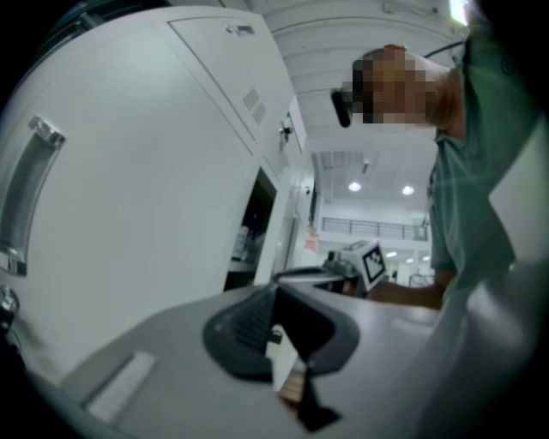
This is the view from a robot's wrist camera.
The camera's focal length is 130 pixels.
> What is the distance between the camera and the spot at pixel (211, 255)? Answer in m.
0.163 metres
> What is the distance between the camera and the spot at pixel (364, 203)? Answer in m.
5.814 metres
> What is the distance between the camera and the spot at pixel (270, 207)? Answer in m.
0.509 metres
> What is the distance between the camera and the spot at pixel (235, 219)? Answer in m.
0.204 metres
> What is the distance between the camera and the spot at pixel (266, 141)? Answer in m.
0.267 metres
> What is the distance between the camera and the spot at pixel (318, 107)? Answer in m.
1.204 metres
